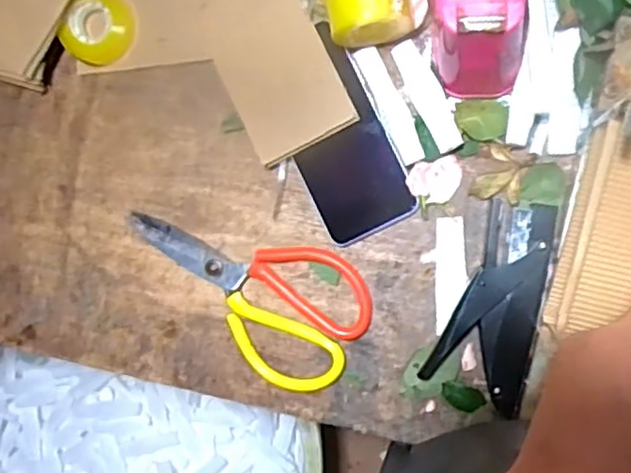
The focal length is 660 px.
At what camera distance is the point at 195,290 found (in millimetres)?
535

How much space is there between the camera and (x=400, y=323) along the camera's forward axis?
19.74 inches

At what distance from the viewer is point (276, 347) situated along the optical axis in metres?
0.52

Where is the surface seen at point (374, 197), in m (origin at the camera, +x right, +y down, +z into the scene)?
(0.045, -0.029, 0.492)

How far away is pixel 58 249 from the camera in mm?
552

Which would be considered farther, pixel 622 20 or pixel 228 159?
pixel 228 159

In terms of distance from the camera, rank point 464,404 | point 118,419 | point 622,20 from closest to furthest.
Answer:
point 622,20 → point 464,404 → point 118,419

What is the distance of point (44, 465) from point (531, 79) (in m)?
0.92

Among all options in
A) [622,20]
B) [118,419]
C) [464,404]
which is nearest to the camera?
[622,20]

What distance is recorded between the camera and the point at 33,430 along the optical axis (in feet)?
3.38

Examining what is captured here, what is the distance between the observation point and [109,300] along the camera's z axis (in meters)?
0.55

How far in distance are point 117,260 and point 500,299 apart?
11.97 inches

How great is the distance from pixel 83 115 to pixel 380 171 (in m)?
0.24

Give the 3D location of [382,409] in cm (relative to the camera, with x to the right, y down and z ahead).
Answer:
(5.3, 13.4, 50.4)

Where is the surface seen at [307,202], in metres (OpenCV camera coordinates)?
(-0.005, -0.026, 0.514)

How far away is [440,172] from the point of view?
0.48 m

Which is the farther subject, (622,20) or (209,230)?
(209,230)

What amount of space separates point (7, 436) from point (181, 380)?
2.101 feet

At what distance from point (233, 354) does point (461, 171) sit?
22.8 centimetres

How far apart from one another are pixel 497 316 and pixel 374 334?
0.10m

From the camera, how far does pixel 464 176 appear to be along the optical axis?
1.593 feet

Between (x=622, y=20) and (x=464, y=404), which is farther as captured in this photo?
(x=464, y=404)

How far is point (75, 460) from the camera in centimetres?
100.5
